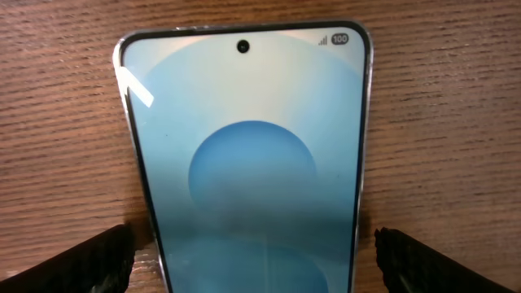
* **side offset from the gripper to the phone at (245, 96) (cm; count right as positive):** -0.4
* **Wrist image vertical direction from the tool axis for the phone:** up
